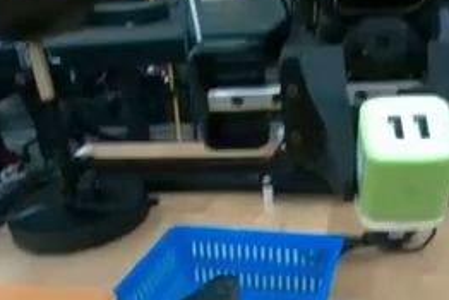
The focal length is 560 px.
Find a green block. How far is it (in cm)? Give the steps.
Location: (410, 139)
Edge pixels: (407, 229), (410, 95)
Span in pixels = √((410 - 407)² + (229 - 95)²) = 134 px
True span ≈ 5.0 cm
Depth = focal length × true span / span in pixels = 560 × 5.0 / 134 = 20.9 cm
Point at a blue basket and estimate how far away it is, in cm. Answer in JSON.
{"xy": [280, 263], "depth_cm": 46.7}
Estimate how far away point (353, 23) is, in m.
0.279
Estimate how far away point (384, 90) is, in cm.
27.4
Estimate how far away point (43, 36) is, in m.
0.543
